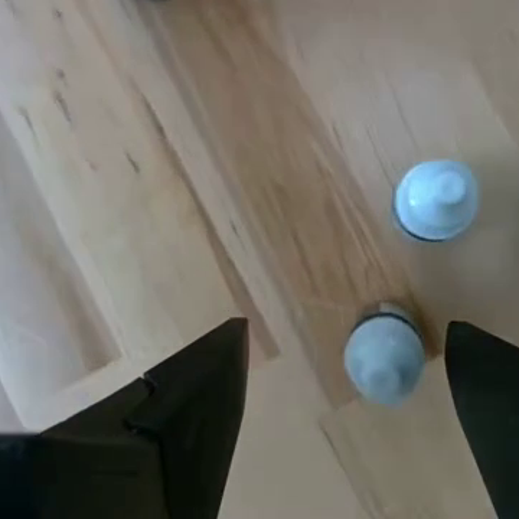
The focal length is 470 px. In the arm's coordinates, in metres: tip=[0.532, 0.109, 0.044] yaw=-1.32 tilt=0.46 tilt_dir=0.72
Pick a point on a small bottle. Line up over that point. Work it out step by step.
Small bottle: pixel (385, 352)
Spot straight below the gripper: (356, 344)
Offset right in the picture: about 0.007 m
Offset up in the picture: about 0.000 m
Picture right, in the arm's axes = (cos(yaw), sin(yaw)) = (cos(-1.32), sin(-1.32)) = (0.248, -0.969)
Picture up, in the arm's axes = (-sin(yaw), cos(yaw)) = (0.969, 0.248)
Move = offset right * picture right + offset up * picture up = 0.007 * (0.248, -0.969) + 0.000 * (0.969, 0.248) = (0.002, -0.007) m
Target = tip + move = (0.532, 0.109) + (0.002, -0.007) = (0.534, 0.102) m
Length of the move = sqrt(0.002^2 + (-0.007)^2) = 0.007 m
Lined up to begin with (within 0.02 m)? 0.007 < 0.02, so yes
